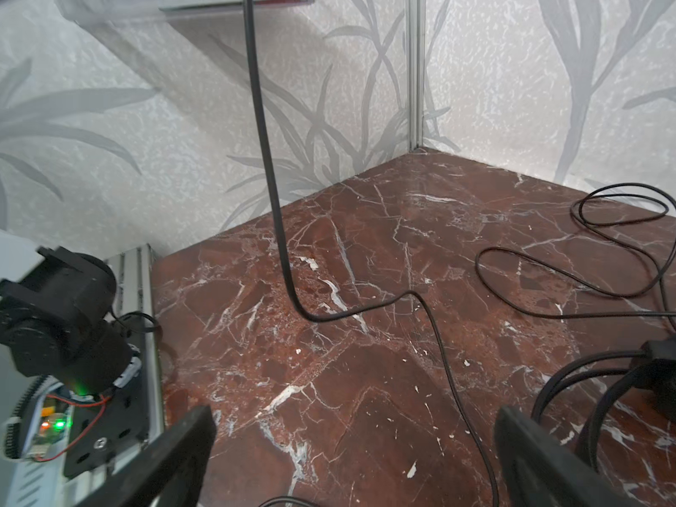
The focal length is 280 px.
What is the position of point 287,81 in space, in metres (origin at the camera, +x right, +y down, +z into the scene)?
(-0.107, -0.346, 0.622)

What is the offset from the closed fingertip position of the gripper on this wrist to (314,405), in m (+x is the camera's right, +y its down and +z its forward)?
(-0.026, 0.095, 0.198)

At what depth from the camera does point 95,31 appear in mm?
459

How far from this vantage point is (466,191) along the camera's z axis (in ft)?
1.859

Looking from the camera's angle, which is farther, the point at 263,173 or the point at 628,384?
the point at 263,173

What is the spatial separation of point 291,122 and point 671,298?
68.5 cm

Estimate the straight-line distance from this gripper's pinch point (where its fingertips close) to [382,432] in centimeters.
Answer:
20.1

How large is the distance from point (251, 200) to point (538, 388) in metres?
0.628

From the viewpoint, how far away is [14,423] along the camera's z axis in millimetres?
331

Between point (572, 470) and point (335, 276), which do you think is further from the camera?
point (335, 276)

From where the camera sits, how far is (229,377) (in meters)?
0.336

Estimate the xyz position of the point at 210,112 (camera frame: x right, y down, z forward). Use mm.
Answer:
(-251, -261, 576)

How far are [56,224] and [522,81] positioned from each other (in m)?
0.911

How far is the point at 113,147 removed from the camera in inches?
20.71

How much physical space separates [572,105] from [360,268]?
1.567 ft

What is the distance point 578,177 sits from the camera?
20.90 inches

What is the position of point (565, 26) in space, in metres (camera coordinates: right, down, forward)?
(0.384, -0.358, 0.468)

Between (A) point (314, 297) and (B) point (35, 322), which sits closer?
(B) point (35, 322)

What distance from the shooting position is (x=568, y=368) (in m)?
0.235

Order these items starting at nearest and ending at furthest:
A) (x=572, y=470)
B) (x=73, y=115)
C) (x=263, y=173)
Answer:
(x=572, y=470)
(x=73, y=115)
(x=263, y=173)

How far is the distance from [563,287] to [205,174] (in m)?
0.657

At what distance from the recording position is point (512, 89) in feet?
1.882

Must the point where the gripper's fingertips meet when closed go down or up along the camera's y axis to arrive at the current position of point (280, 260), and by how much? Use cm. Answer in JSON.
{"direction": "up", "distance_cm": 4.1}

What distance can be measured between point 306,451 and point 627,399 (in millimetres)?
294

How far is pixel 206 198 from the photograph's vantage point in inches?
25.16

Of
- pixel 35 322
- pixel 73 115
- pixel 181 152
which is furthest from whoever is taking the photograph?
pixel 181 152

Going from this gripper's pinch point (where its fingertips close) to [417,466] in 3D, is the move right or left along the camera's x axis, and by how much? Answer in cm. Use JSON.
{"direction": "right", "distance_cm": 6.5}
